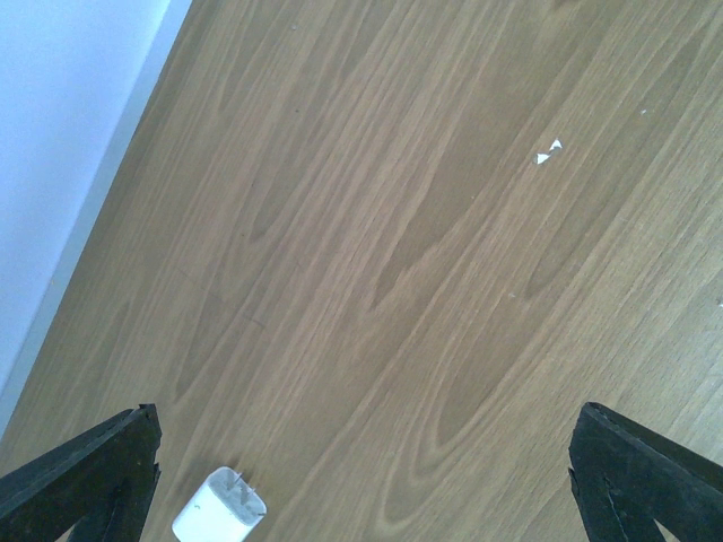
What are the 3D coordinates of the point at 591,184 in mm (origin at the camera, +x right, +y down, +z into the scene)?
(122, -48, 233)

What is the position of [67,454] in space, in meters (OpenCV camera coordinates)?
(-0.047, 0.029, 0.071)

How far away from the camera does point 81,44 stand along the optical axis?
28.8 centimetres

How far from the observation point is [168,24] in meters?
0.32

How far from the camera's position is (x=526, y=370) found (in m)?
0.24

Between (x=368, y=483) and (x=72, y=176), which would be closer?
(x=368, y=483)

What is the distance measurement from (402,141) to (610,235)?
4.92 inches

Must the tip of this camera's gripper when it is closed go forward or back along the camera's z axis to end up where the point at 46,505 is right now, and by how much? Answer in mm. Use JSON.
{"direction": "back", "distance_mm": 32}

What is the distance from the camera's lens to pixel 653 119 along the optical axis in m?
0.22

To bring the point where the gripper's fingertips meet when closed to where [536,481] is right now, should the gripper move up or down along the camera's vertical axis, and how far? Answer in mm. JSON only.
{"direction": "down", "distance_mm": 78}

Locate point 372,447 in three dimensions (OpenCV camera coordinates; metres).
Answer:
(0.008, 0.104, 0.267)

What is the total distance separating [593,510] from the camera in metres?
0.09

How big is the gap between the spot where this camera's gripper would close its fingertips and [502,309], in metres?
0.17

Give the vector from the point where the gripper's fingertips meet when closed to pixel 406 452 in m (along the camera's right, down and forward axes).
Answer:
(0.027, 0.070, 0.166)

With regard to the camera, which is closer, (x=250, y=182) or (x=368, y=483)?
(x=368, y=483)

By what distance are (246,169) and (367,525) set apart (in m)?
0.24

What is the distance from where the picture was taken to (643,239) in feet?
0.74

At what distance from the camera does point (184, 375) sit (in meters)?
0.31

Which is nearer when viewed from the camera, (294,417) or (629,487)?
(629,487)

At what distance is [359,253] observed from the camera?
0.27 metres

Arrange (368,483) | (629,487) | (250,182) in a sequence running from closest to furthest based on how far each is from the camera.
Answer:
(629,487) → (368,483) → (250,182)

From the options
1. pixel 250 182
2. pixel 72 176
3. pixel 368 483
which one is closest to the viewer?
pixel 368 483

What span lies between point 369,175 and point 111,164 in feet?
0.69

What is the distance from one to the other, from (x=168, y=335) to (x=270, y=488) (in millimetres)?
125

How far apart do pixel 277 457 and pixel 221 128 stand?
222 mm

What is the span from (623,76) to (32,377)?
0.46 metres

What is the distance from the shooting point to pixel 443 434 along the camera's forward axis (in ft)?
0.84
